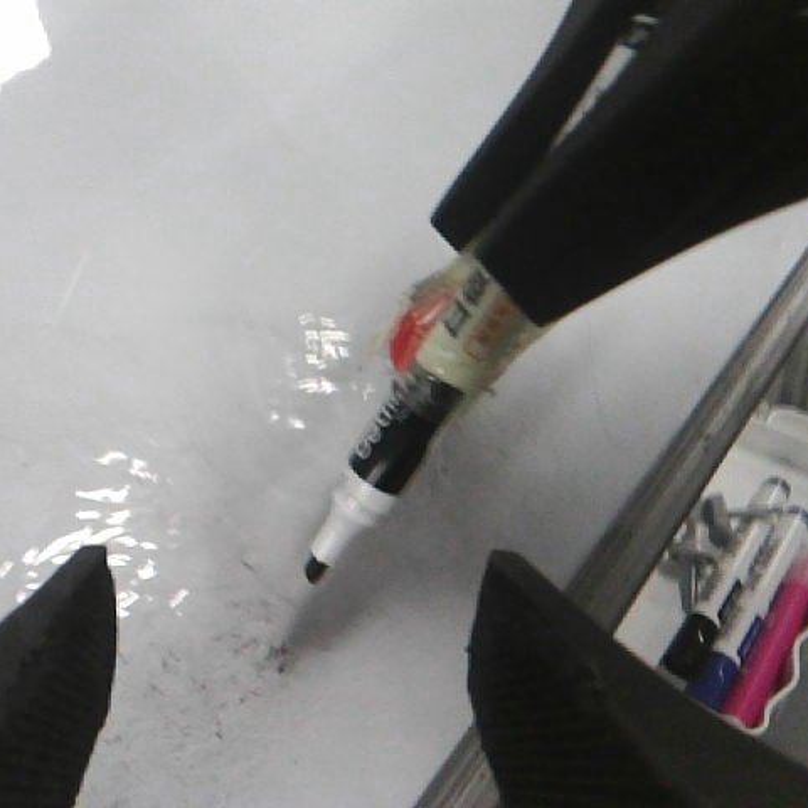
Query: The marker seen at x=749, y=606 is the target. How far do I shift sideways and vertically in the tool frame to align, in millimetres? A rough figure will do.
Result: right by 240 / down by 196
